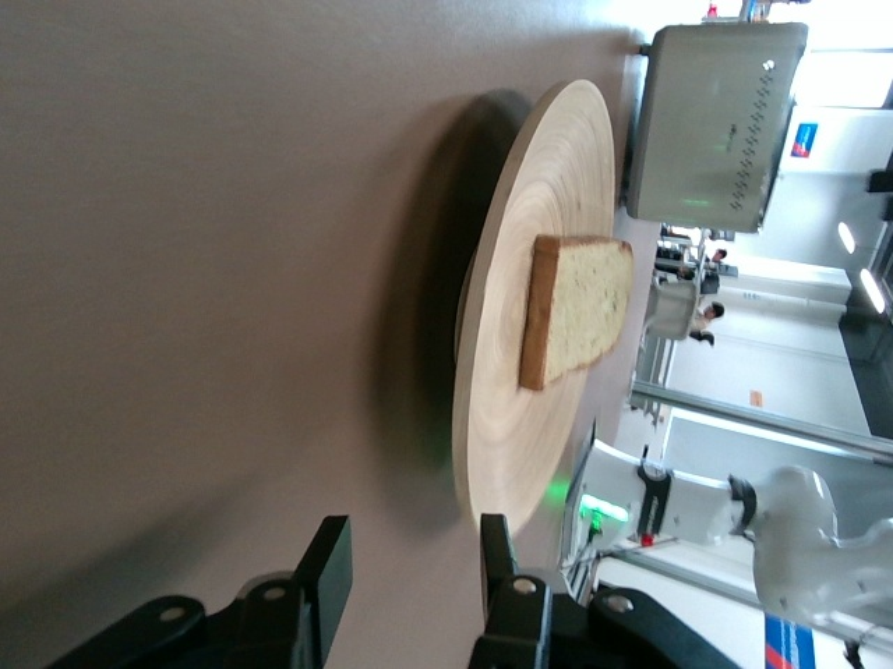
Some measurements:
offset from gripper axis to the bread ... right 103 mm, then up 89 mm
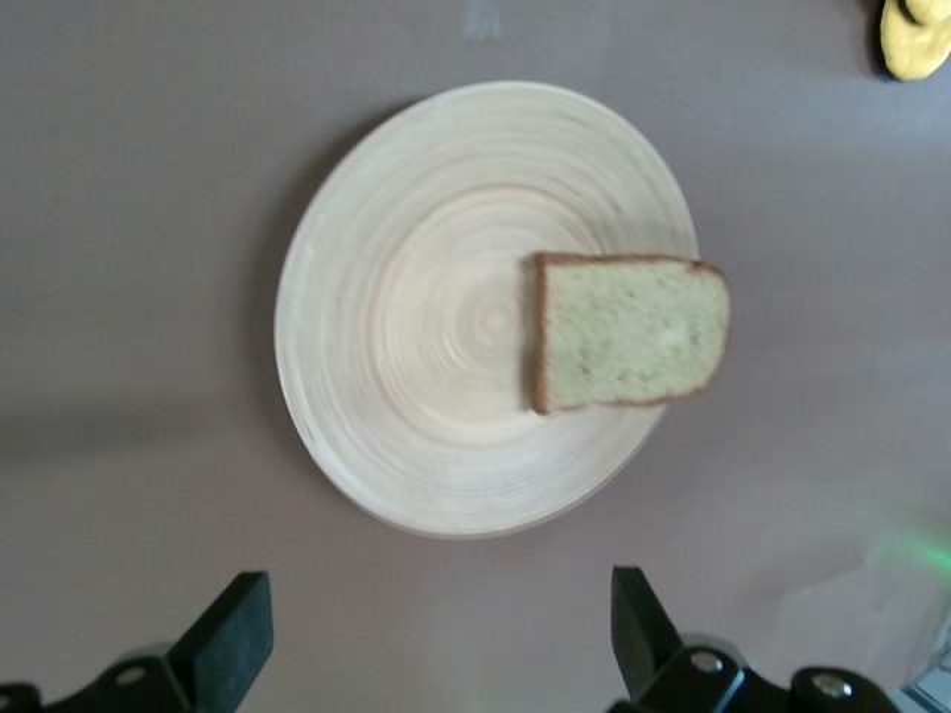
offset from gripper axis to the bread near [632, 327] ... right 118 mm, then up 66 mm
